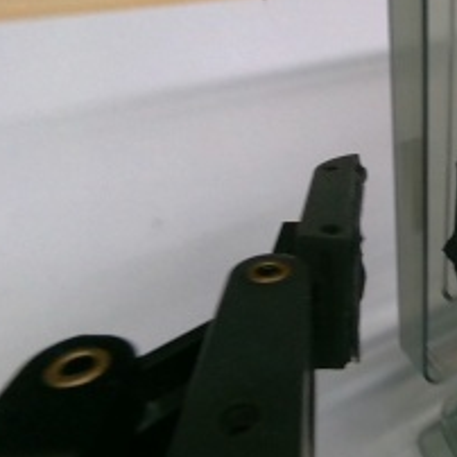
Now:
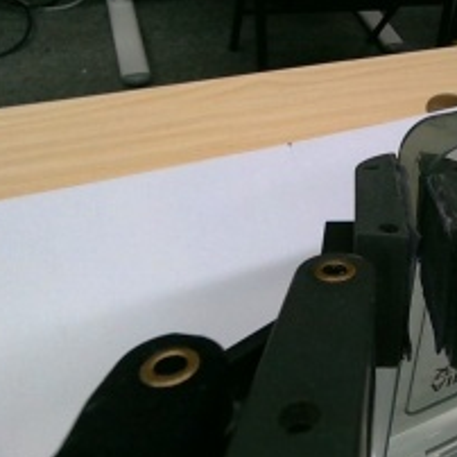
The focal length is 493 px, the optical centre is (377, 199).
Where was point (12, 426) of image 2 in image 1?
out of view
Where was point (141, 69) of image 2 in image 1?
out of view
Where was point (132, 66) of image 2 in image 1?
out of view
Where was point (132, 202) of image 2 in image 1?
[49, 52]
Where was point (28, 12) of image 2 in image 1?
out of view
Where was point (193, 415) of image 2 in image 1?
on the gripper
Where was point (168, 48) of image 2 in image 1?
out of view
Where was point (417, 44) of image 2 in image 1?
out of view
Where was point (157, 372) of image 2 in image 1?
on the gripper
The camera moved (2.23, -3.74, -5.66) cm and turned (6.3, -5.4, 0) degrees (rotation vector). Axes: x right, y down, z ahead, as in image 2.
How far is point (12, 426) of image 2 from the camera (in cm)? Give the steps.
In image 1: out of view, so can't triangulate
Depth ~ 19.0 cm
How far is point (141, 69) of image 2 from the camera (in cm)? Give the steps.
In image 1: out of view, so can't triangulate
Depth ~ 123.2 cm
